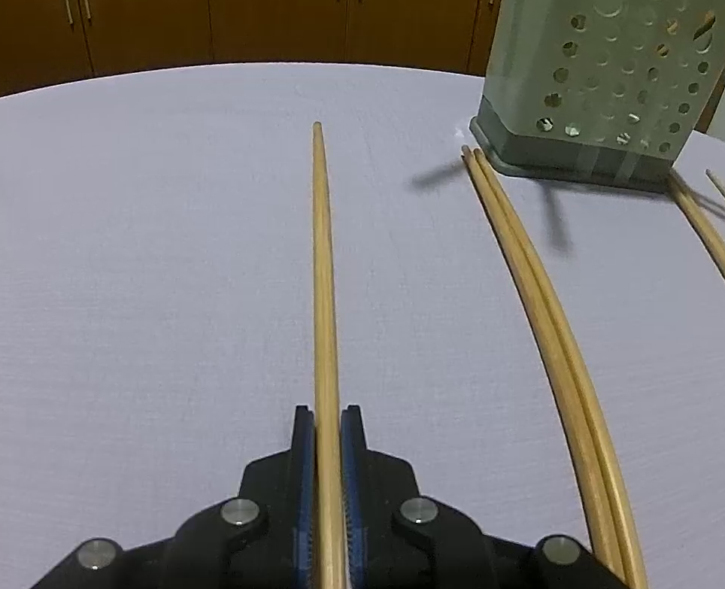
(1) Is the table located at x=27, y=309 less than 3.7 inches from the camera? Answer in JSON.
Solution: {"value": false}
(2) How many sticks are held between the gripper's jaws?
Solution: There is one stick held between the jaws.
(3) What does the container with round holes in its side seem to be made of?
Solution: It seems to be made of plastic.
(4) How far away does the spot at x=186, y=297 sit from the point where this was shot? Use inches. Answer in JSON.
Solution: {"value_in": 6.2}
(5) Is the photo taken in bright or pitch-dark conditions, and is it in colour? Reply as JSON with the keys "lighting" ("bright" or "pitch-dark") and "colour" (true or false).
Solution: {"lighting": "bright", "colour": true}
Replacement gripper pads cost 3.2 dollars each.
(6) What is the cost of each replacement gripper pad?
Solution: 3.2 dollars
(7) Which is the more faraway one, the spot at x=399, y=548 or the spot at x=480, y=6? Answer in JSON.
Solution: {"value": "spot at x=480, y=6"}
